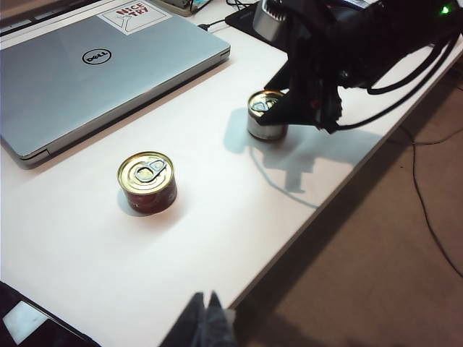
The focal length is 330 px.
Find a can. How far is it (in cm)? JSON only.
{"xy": [145, 173], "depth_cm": 32.1}
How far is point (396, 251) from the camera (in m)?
1.164
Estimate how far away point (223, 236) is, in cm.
32.3
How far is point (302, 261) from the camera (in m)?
1.128
